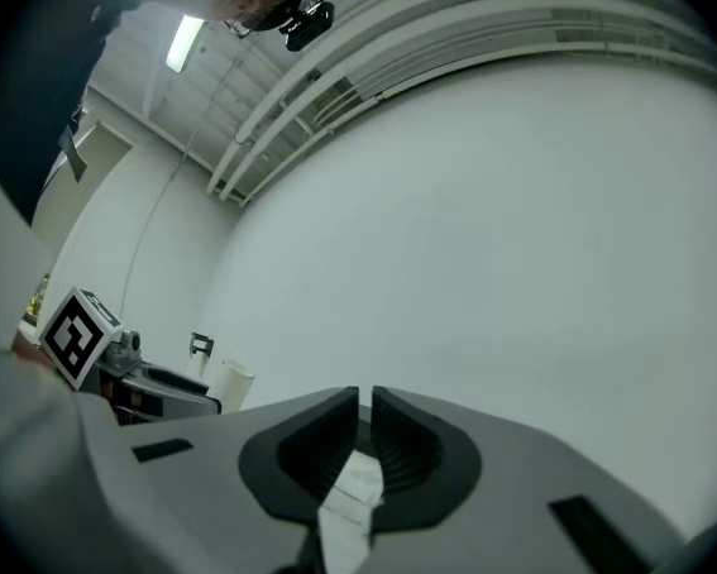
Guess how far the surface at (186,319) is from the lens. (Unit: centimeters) 144.1 cm
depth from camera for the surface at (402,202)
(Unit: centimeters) 45.5 cm
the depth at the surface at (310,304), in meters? 0.500 m
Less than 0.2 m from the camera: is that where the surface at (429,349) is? Nope
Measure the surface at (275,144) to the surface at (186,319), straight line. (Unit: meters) 1.868 m
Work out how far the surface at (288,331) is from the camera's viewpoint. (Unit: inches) 20.0 in
